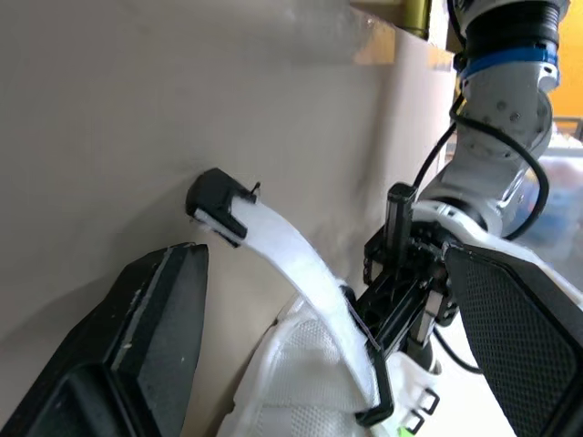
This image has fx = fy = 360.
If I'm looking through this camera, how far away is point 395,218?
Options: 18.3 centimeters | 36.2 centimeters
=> 18.3 centimeters
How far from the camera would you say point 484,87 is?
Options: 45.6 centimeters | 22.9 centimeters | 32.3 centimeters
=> 22.9 centimeters
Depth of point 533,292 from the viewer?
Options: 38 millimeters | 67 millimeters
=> 67 millimeters
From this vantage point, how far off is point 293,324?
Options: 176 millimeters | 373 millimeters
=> 176 millimeters
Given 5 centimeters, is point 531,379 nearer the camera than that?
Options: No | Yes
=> No
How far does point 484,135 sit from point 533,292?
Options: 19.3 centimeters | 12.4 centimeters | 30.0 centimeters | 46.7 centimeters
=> 19.3 centimeters
